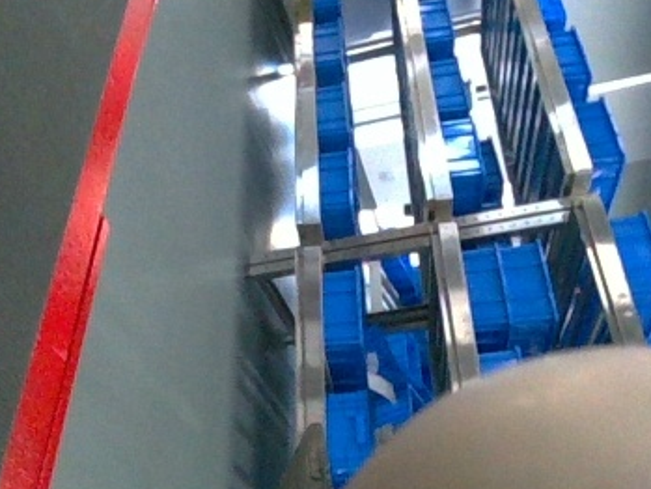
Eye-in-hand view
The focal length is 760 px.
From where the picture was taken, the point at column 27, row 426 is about 31.4 cm away.
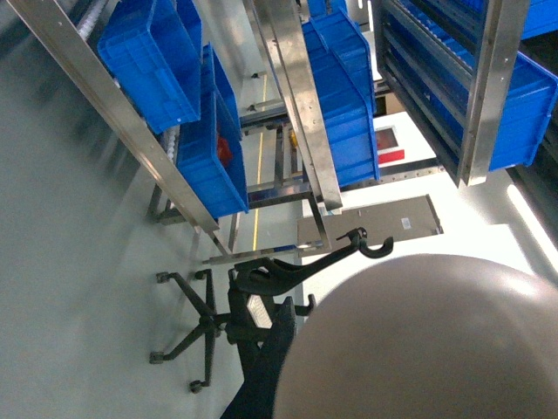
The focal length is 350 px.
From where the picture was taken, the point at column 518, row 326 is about 6.9 cm away.
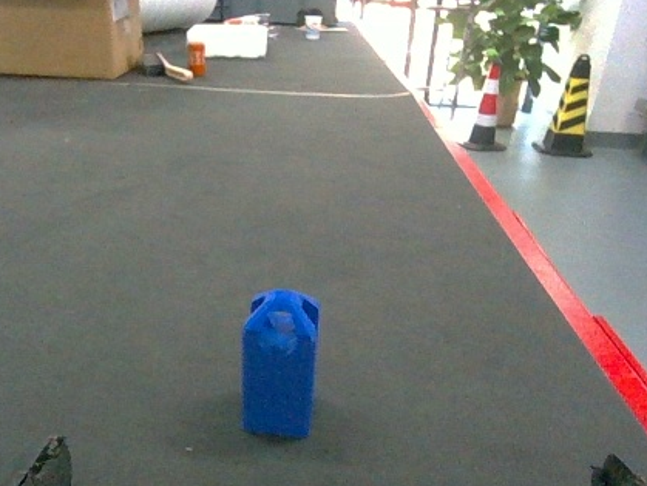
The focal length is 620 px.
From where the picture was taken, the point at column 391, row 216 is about 77.8 cm away.
